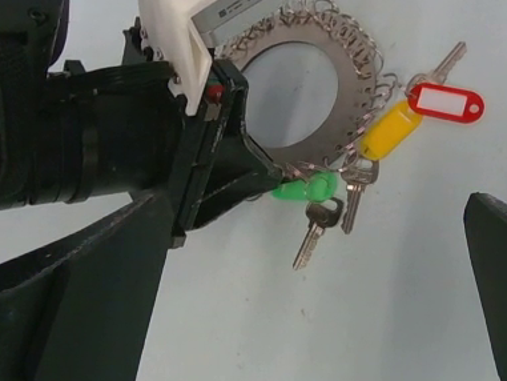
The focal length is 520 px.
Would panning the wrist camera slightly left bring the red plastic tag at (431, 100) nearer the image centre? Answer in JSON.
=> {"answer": "no"}
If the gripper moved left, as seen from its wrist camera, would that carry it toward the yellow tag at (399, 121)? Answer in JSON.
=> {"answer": "no"}
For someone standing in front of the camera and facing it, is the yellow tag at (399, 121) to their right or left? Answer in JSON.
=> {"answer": "left"}
